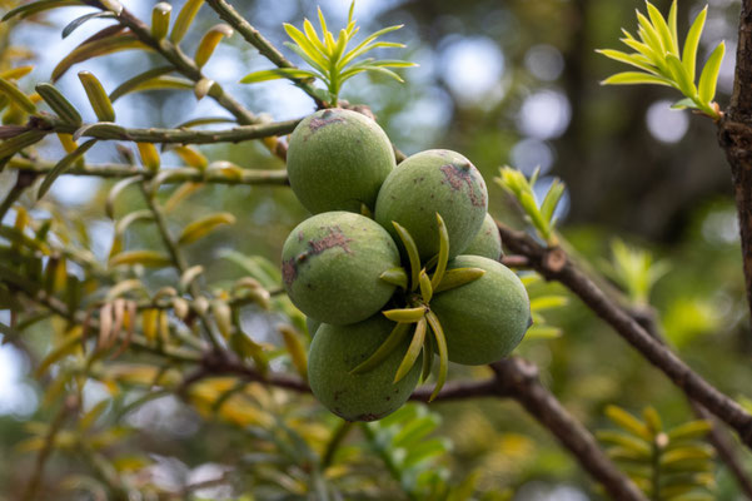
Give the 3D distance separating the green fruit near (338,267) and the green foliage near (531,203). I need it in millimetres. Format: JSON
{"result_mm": 81}

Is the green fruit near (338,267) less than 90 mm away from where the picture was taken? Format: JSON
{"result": false}

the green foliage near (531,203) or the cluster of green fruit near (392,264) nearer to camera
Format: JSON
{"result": "cluster of green fruit"}

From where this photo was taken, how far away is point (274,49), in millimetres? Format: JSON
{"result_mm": 207}

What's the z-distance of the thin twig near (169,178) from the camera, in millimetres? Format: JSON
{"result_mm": 255}

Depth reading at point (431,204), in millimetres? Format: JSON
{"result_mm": 185}

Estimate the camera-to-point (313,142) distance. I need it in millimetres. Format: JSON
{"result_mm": 191}

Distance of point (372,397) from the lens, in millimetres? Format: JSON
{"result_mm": 186}

